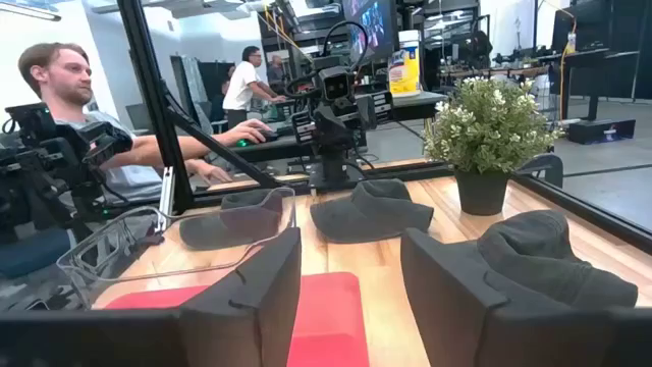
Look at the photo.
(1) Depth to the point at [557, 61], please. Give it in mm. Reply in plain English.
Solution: The point at [557, 61] lies at roughly 3655 mm from the camera.
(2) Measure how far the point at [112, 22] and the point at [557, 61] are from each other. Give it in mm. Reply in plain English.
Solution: Taking depth into account, the point at [112, 22] and the point at [557, 61] are 5611 mm apart.
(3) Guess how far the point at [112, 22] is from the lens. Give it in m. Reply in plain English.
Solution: The estimated depth of the point at [112, 22] from the camera is 4.437 m.
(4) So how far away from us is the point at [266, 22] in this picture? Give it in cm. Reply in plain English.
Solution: The point at [266, 22] appears at a camera distance of 458.9 cm.
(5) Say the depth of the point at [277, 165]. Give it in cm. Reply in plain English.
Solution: Looking through the camera, the point at [277, 165] is about 111.9 cm away.
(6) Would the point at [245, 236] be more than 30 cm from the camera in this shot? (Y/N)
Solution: Y
